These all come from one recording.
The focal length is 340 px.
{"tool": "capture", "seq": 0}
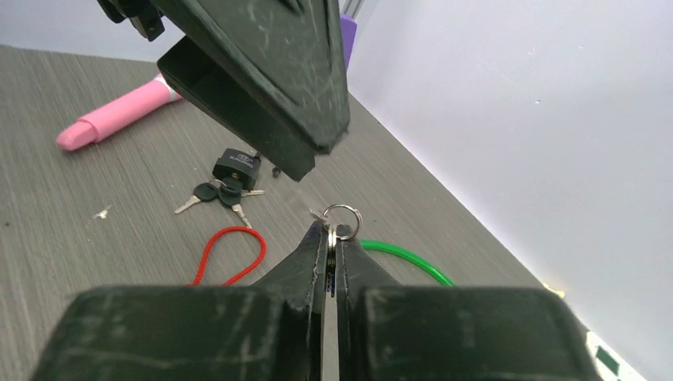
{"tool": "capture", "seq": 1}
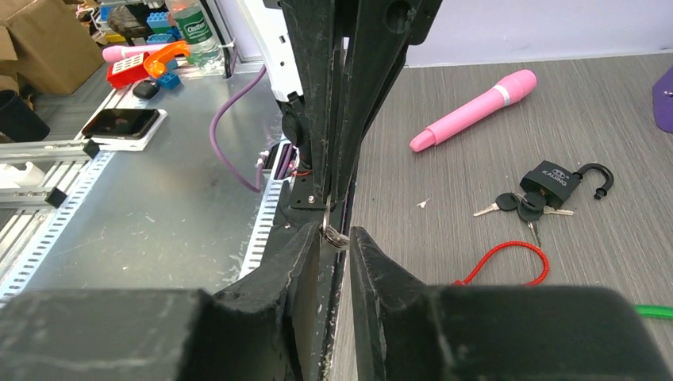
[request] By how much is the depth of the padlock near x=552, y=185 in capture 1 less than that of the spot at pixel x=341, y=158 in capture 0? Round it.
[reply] 20 cm.
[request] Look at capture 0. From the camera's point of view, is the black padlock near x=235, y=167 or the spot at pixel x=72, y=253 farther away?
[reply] The black padlock near x=235, y=167.
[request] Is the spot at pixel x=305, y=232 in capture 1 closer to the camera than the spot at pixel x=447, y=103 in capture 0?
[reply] Yes.
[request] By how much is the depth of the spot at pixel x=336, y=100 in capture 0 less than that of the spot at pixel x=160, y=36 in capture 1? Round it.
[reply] 79 cm.
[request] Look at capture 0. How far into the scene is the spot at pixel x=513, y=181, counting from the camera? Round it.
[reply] Roughly 66 cm.
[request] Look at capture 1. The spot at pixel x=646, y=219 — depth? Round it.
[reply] Roughly 42 cm.
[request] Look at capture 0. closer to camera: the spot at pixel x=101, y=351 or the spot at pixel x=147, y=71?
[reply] The spot at pixel x=101, y=351.
